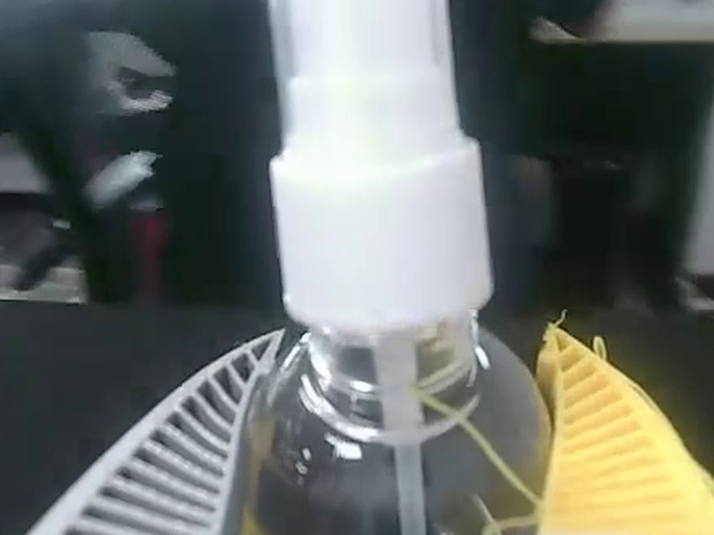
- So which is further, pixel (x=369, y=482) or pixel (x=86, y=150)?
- pixel (x=86, y=150)
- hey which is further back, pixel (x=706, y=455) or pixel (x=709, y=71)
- pixel (x=709, y=71)
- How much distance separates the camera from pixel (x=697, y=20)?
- 157.3 cm
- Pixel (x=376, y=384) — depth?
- 9.7 cm
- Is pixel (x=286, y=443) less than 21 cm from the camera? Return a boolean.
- true
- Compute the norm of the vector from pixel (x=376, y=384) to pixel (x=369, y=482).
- 1.2 cm
